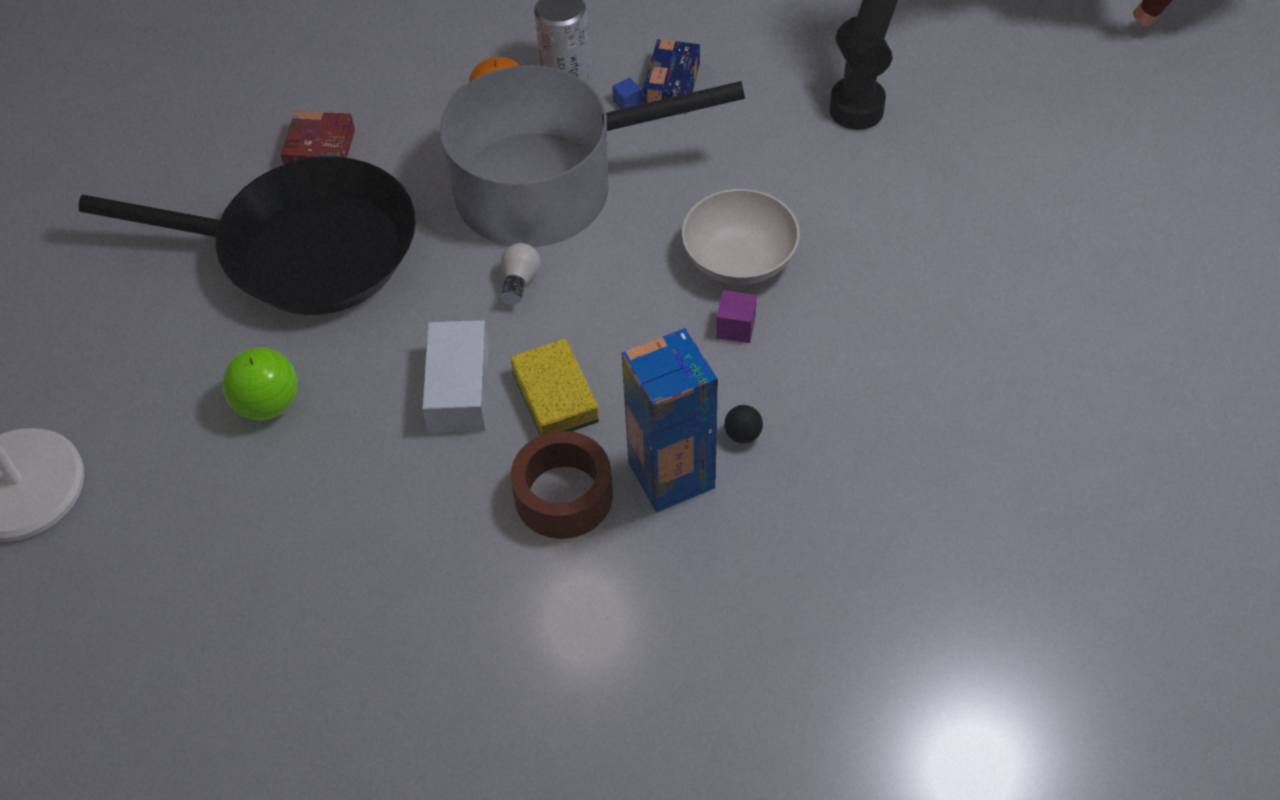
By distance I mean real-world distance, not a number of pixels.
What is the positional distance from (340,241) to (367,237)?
3.3 centimetres

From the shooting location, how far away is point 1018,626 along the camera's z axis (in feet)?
5.238

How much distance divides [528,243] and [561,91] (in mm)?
202

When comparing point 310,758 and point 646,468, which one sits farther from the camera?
point 646,468

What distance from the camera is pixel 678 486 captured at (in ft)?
5.458

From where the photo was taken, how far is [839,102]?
1991 mm

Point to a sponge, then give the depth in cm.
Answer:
(554, 388), 174.8 cm

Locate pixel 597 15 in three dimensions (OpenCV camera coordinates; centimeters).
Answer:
(-5.8, -52.8, 215.1)

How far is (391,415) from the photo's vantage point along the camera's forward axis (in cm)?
177.1

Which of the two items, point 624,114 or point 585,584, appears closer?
point 585,584

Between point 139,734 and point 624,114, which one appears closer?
point 139,734

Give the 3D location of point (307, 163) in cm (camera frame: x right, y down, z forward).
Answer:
(-41.3, -29.4, 194.6)

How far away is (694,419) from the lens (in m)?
1.576

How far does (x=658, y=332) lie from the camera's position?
182.9 centimetres

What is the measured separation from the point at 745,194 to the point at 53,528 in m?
0.879

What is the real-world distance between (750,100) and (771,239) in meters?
0.250

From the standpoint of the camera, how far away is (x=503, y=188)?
1.824 m

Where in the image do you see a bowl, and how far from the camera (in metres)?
[740,236], 1.906 metres

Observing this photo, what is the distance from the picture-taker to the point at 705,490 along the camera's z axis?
169.6cm
